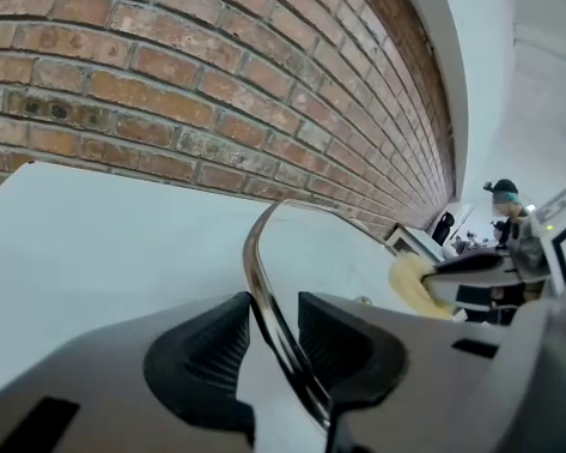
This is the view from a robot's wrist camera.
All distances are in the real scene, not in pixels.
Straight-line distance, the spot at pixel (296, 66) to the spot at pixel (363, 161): 41 cm.
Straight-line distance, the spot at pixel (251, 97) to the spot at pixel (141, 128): 22 cm.
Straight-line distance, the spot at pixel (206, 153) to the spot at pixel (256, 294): 33 cm.
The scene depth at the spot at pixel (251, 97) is 30 cm.
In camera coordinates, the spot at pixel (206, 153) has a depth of 34 cm.
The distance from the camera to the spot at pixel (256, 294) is 10 cm.
